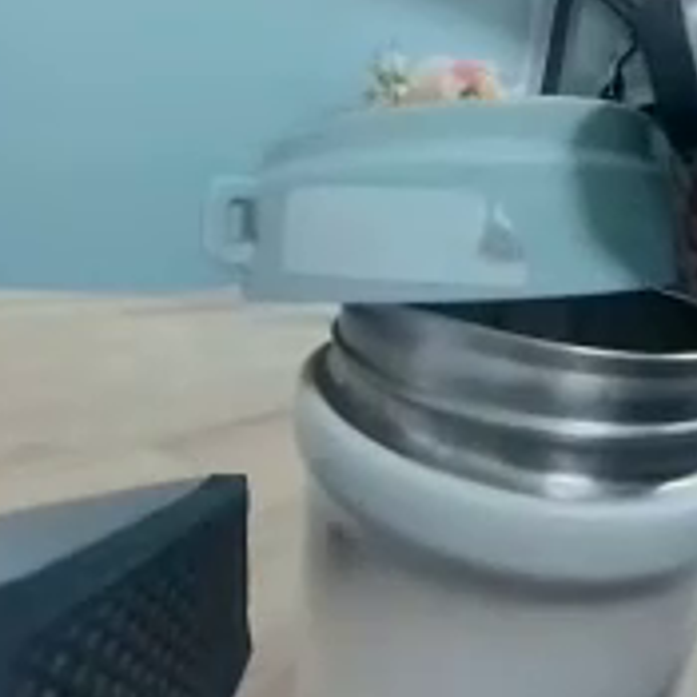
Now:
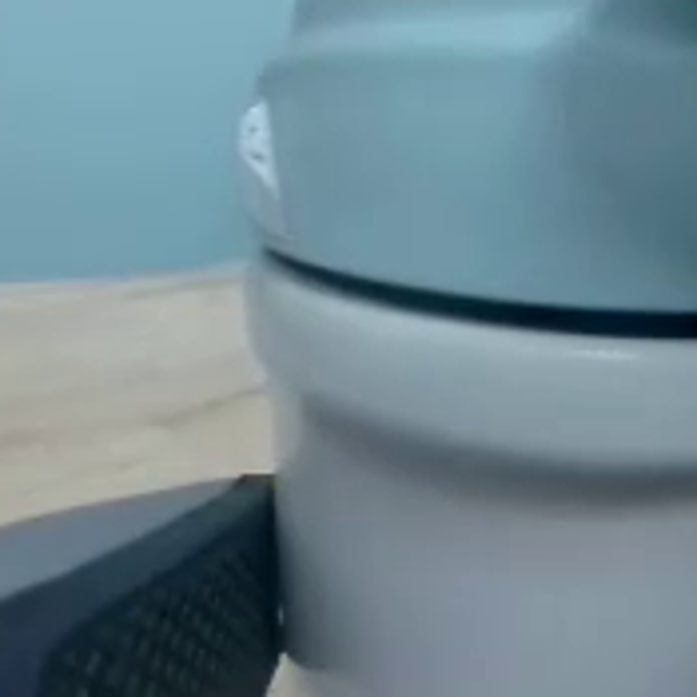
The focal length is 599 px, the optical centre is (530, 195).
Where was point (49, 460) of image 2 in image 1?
[61, 475]
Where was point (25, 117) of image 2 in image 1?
[42, 123]
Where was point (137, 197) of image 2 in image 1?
[143, 209]
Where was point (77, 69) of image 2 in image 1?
[97, 81]
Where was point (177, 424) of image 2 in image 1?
[180, 449]
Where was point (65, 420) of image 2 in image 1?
[75, 437]
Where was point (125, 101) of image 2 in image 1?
[140, 116]
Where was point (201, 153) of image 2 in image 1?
[208, 172]
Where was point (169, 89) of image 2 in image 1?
[183, 108]
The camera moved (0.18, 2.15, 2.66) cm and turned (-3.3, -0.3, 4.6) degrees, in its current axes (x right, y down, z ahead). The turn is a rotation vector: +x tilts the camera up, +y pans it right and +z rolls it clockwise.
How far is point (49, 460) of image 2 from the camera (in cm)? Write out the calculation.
In image 1: (61, 475)
Lens distortion: too large to triangulate
Depth by eye ≈ 22.6 cm
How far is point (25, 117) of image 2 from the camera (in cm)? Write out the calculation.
In image 1: (42, 123)
Lens distortion: too large to triangulate
Depth by eye ≈ 70.6 cm
